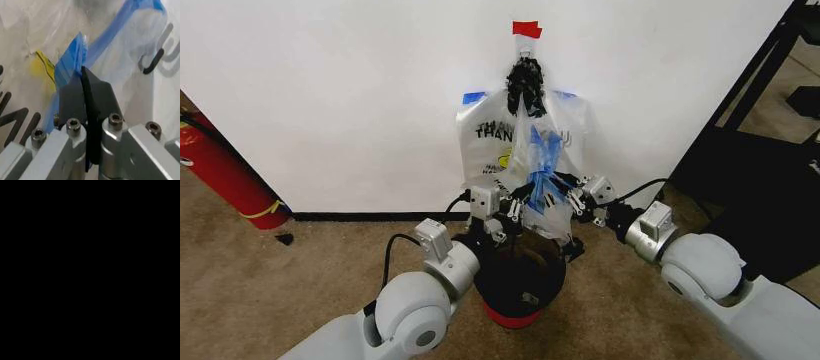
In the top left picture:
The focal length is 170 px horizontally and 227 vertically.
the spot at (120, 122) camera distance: 88 mm
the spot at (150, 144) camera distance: 73 mm
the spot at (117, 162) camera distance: 90 mm
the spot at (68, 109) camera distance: 98 mm
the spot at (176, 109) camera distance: 243 mm
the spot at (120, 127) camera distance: 89 mm
